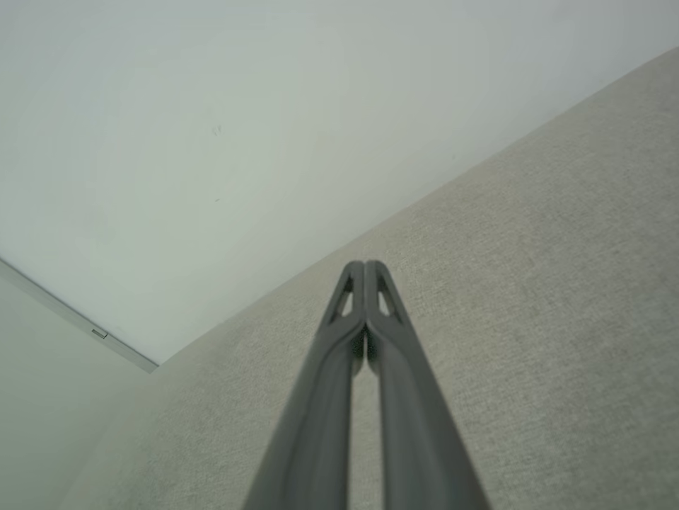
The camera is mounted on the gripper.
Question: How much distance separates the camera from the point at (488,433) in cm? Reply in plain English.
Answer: 18.4 cm.

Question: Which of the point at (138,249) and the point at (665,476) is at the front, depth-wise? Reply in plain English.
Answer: The point at (665,476) is closer.

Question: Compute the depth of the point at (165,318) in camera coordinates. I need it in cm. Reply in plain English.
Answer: Its depth is about 90.9 cm.

